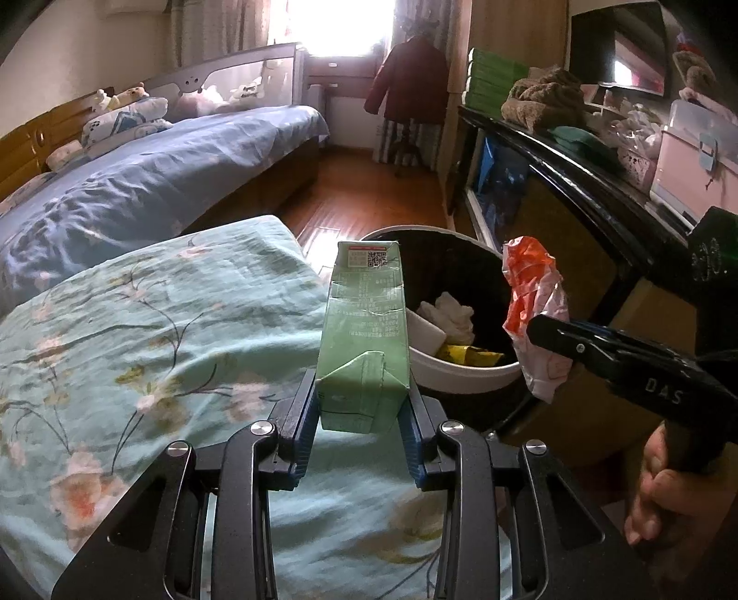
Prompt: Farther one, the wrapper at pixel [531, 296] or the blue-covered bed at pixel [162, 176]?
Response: the blue-covered bed

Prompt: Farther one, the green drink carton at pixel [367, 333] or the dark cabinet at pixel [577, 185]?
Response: the dark cabinet

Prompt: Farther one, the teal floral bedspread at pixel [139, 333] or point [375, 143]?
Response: point [375, 143]

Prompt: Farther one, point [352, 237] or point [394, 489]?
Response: point [352, 237]

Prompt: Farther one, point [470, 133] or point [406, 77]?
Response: point [406, 77]

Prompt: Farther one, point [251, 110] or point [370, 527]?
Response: point [251, 110]

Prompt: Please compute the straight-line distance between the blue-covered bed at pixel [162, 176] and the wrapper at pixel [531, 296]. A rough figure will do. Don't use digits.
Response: seventy-seven centimetres

